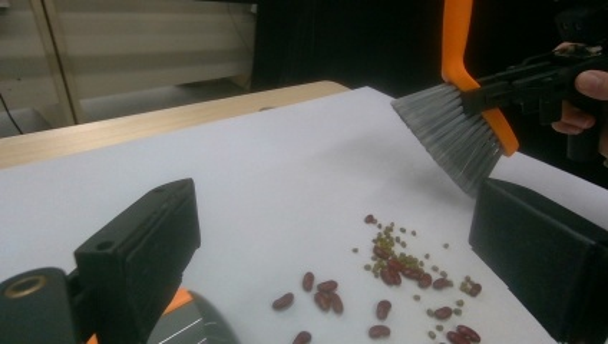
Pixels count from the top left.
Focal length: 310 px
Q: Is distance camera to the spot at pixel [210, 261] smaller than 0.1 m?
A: no
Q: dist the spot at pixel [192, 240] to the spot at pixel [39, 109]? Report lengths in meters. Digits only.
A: 1.624
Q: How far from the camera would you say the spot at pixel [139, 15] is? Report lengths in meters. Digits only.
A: 1.251
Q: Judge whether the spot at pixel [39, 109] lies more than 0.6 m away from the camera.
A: yes
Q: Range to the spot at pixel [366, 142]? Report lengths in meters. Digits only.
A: 0.452
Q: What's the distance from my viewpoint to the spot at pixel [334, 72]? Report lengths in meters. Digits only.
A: 1.341
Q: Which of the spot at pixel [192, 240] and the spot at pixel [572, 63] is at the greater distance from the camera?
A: spot at pixel [572, 63]
